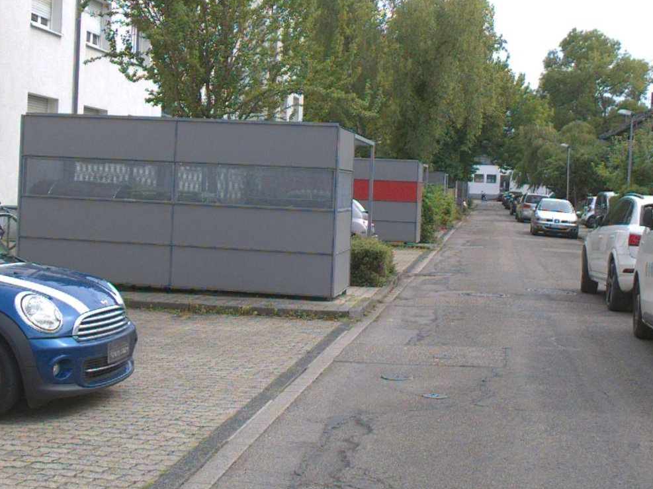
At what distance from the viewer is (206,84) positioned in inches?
756

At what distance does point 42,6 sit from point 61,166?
11342mm

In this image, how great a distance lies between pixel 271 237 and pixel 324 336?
3.34 m

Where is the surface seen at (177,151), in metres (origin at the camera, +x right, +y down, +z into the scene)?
(-2.04, -1.21, 14.54)

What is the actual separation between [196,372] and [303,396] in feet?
4.51

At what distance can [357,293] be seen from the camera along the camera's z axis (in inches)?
606

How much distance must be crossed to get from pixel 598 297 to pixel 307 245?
496 centimetres

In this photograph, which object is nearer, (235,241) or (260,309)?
(260,309)

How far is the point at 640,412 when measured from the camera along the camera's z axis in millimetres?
7709

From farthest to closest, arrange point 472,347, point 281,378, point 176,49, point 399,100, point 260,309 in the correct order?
point 399,100 → point 176,49 → point 260,309 → point 472,347 → point 281,378

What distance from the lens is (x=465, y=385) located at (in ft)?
28.2

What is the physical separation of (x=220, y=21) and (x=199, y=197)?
538 centimetres

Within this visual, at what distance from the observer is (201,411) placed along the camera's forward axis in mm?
7467

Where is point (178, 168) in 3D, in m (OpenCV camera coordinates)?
(-2.03, -1.00, 14.53)

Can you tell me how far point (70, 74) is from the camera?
1026 inches

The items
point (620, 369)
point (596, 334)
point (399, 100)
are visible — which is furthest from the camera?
point (399, 100)

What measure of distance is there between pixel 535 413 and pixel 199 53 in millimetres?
12700

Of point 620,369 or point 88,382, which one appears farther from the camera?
point 620,369

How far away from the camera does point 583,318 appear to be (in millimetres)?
13475

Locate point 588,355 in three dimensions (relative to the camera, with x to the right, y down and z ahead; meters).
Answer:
(2.48, 1.00, 10.23)

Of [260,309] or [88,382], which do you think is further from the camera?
[260,309]

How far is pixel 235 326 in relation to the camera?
12.0 meters

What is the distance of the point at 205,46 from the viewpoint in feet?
64.1
